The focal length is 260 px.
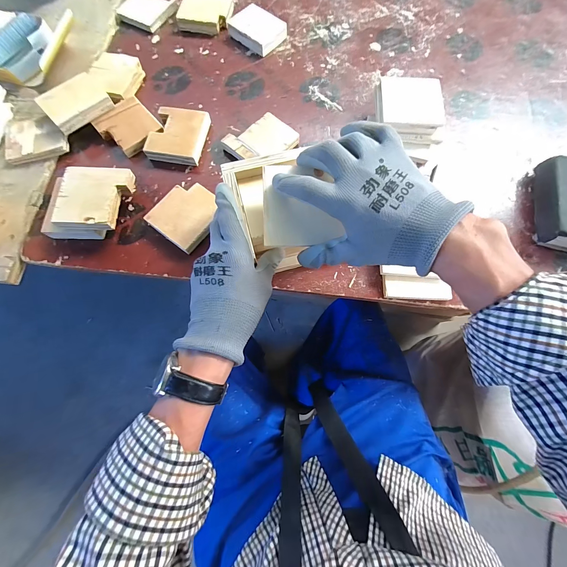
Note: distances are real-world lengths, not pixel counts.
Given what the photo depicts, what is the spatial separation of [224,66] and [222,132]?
14.7cm

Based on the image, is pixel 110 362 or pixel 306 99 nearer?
pixel 306 99

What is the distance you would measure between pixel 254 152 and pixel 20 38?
474mm

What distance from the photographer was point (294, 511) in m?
0.336

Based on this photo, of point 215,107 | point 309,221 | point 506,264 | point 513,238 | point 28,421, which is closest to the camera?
point 506,264

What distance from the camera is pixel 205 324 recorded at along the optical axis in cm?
25.5

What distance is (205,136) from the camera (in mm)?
430

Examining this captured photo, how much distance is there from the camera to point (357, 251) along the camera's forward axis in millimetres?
249

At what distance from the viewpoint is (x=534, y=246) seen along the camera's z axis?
1.283 feet

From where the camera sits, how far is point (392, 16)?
1.668 feet

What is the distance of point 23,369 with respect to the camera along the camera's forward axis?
3.005ft

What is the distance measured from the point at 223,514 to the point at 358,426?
0.228 metres

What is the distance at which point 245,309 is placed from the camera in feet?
0.864

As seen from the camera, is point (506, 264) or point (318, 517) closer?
point (506, 264)

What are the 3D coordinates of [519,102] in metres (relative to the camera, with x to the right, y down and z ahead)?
(0.408, -0.313, 0.455)

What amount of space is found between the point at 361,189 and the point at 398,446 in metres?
0.384

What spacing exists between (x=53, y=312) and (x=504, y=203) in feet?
4.456

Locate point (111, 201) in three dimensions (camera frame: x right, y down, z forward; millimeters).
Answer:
(-238, -114, 363)

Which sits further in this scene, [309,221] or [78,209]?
[78,209]

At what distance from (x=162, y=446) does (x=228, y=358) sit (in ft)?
0.266

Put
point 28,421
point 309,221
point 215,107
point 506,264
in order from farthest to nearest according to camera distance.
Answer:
point 28,421, point 215,107, point 309,221, point 506,264

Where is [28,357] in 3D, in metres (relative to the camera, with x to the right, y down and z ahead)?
(-0.893, 0.260, 0.922)

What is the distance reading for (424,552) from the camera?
297mm
